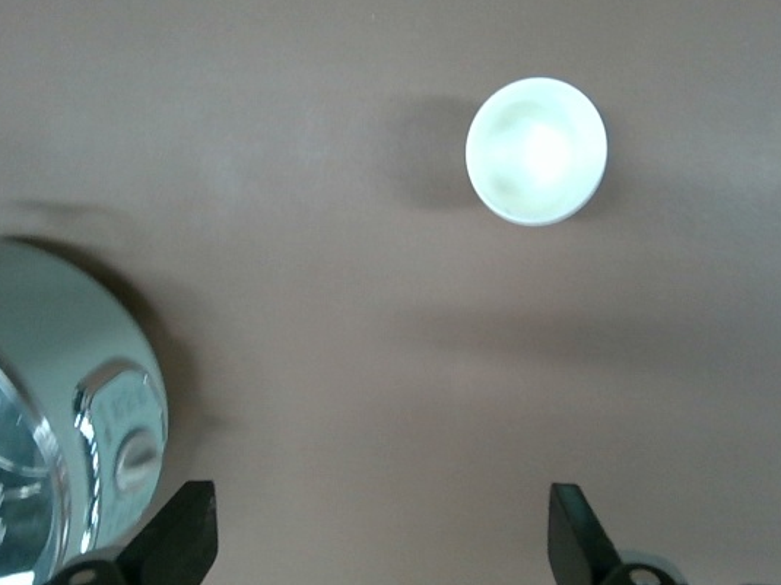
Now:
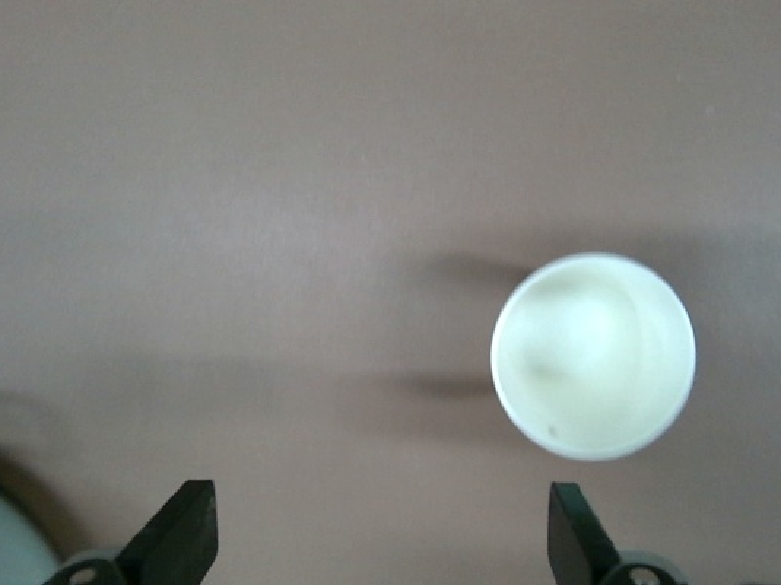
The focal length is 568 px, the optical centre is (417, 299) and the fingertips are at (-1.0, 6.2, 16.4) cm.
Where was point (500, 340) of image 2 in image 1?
[472, 150]
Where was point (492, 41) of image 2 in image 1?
out of view
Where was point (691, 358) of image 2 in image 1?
[603, 151]
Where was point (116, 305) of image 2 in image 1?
[175, 135]
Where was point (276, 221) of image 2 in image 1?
[304, 68]
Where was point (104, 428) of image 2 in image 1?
[169, 232]
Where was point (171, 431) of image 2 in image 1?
[223, 234]
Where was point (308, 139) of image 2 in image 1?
[330, 1]
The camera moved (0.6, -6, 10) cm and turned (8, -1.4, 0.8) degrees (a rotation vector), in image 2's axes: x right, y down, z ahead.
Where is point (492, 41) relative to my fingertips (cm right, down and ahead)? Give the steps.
Match in image 1: out of view, so can't triangulate
Depth by eye ≈ 28.7 cm
Right of the camera ≈ 3.8 cm
Down from the camera ≈ -13.2 cm
From the fingertips = (right, down, depth) - fingertips = (3.8, -13.2, 28.7) - (-1.0, 6.2, 16.4) = (4.8, -19.4, 12.3) cm
Between the fingers? no
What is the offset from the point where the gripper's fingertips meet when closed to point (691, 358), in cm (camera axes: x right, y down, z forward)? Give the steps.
Match in image 1: (603, 151)
Lens distortion: small
Corrected for the turn = (603, 151) rotated by (-8, 1.4, -0.8) degrees = (612, 230)
Parallax in y = 230 - 358 = -128 px
Pixels from centre = 230 - 299 = -69 px
Depth = (focal length × move down - pixels from centre × move ahead) / parallax = (568 × (-6) - (-69) × 10) / (-128) = (-3408 - (-690)) / (-128) = -2718 / (-128) = 21.2 cm
Right of the camera = (x - centre x) × depth / focal length = (691 - 417) × 21.2 / 568 = 10.2 cm
Down from the camera = (y - centre y) × depth / focal length = (358 - 299) × 21.2 / 568 = 2.2 cm
From the fingertips = (right, down, depth) - fingertips = (10.2, 2.2, 21.2) - (-1.0, 6.2, 16.4) = (11.2, -4.0, 4.8) cm
Between the fingers? no
